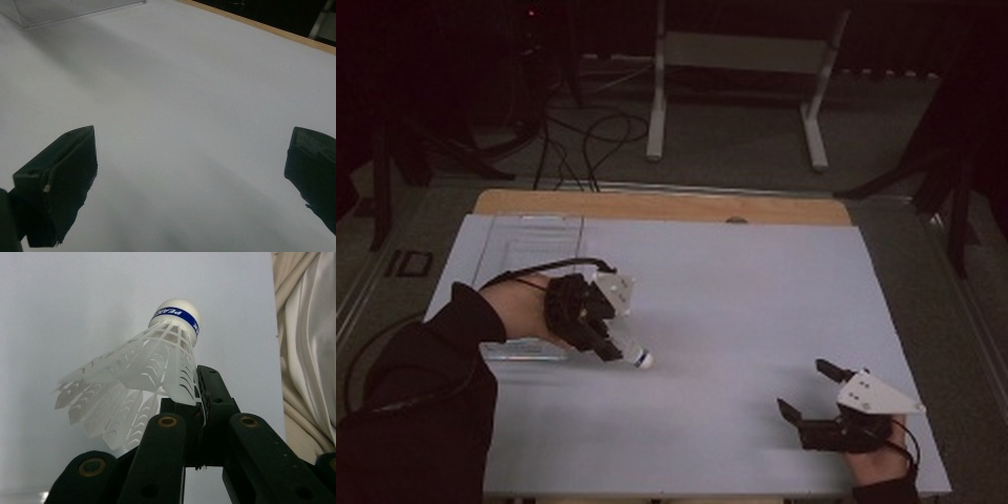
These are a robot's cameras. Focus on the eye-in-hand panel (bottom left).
**Question:** Could you estimate how far point column 93, row 352 is from the camera?
**Answer:** about 23.8 centimeters

**Question:** Measure the straight-line distance from point column 214, row 304 to point column 332, row 355.
**Answer:** about 16.1 centimeters

**Question:** Roughly how far is point column 55, row 451 from point column 260, row 263 in the actual scene?
**Answer:** about 30.9 centimeters

**Question:** Say which is more distant from the camera: point column 214, row 304 or point column 252, row 447.
**Answer:** point column 214, row 304

**Question:** Depth of point column 55, row 451 from the viewer?
**Answer:** about 22.5 centimeters

**Question:** Is it point column 332, row 355 or point column 192, row 495 that's farther from the camera?
**Answer:** point column 332, row 355

